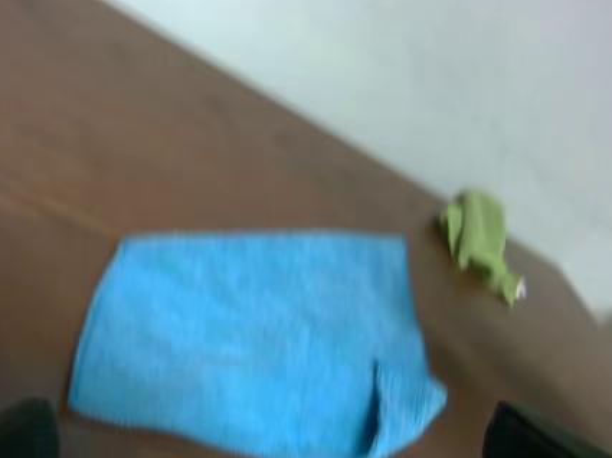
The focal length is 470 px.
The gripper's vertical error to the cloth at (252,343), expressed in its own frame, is 0.124 metres down.
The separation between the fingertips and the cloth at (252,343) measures 0.230 metres.
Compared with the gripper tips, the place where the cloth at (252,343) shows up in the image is higher.
